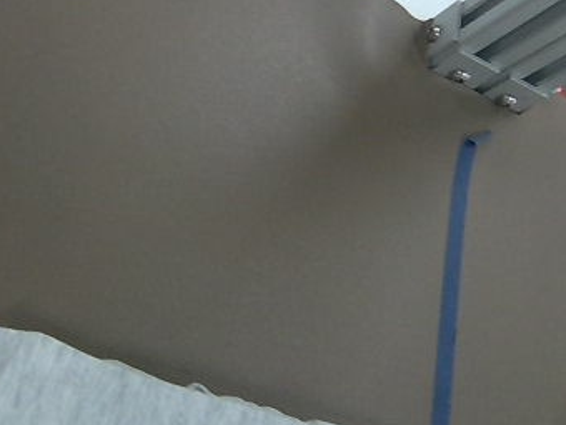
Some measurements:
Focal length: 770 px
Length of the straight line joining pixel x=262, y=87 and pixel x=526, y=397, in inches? around 7.4 in
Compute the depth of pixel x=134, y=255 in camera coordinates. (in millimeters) around 295 mm
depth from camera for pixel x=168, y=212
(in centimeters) around 30.7 cm
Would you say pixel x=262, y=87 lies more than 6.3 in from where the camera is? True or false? true
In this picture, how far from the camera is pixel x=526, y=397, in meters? around 0.372 m
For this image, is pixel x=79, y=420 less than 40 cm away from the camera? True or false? true
